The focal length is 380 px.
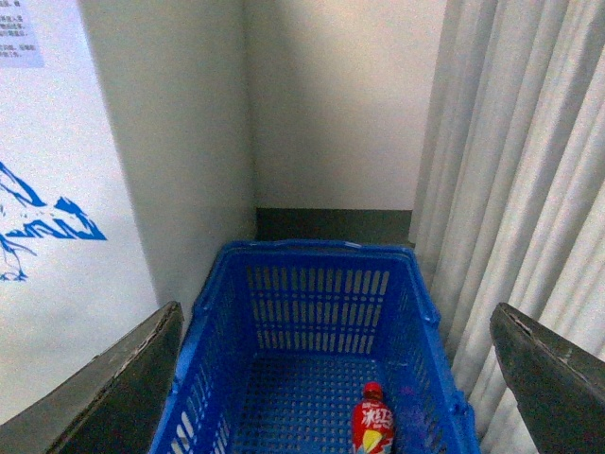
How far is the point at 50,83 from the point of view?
0.261 m

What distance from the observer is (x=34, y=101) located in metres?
0.267

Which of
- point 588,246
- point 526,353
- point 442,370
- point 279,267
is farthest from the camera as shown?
point 279,267

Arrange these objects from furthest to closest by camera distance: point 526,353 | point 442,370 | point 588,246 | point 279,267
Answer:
point 279,267
point 442,370
point 588,246
point 526,353

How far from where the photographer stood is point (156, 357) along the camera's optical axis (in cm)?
8.5

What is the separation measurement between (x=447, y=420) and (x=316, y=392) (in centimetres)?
34.3

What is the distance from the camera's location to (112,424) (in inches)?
2.75

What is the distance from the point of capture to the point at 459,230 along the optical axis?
60.9 centimetres

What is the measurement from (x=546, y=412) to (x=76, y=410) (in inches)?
3.67

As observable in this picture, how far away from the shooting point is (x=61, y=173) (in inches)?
11.95

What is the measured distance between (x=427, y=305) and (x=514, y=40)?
336 mm

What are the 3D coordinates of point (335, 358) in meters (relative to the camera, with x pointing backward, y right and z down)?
(-0.742, 0.064, 0.251)

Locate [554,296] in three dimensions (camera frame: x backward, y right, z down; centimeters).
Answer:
(-36.7, 24.8, 6.4)

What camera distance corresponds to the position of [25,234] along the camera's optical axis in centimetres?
34.4

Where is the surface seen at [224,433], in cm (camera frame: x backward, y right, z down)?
(-57.8, -12.1, 31.3)

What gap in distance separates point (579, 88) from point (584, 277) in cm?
16.3

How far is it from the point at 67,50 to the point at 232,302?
455mm

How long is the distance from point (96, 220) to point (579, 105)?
1.412 feet

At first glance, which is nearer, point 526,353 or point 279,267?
point 526,353

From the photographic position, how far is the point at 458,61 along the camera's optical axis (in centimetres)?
58.7

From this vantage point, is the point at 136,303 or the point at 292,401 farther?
the point at 292,401

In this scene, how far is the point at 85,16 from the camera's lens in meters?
0.247

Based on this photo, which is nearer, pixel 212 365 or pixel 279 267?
pixel 212 365
